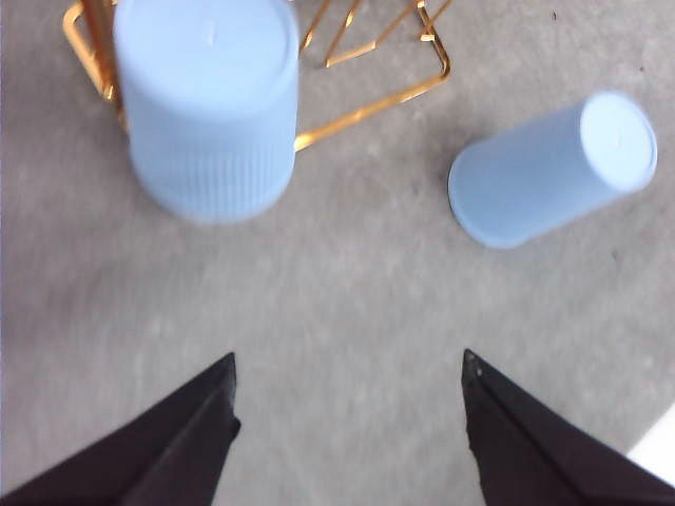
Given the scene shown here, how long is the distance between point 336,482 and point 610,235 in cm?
29.0

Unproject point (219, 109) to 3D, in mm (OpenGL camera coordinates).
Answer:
(-49, 53, -178)

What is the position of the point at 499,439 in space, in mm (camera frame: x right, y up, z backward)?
(30, -38, -97)

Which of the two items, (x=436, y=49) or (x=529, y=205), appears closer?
(x=529, y=205)

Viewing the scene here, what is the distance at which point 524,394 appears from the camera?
103 mm

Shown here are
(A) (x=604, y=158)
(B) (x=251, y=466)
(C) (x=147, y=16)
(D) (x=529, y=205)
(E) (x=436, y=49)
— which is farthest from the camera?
(E) (x=436, y=49)

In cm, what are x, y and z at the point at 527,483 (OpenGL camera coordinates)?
(3.2, -4.2, -8.7)

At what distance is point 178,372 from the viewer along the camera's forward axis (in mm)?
272

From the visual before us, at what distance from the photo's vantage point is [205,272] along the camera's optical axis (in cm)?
28.6

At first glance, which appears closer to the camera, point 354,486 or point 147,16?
point 147,16

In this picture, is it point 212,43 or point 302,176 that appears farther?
point 302,176

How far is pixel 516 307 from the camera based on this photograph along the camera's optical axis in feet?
1.17

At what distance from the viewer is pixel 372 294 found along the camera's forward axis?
31.9 centimetres

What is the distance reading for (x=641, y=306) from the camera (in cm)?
39.6

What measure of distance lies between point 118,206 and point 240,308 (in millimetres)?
91

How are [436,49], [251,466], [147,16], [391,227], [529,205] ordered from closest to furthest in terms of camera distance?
[147,16] < [251,466] < [529,205] < [391,227] < [436,49]

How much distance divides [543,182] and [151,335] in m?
0.24

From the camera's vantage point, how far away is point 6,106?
0.871 ft

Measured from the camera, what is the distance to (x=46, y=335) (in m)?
0.25

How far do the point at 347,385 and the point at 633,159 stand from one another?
210 millimetres

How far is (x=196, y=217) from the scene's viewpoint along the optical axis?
0.29 meters

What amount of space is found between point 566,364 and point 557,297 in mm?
50

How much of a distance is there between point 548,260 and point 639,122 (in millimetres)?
130
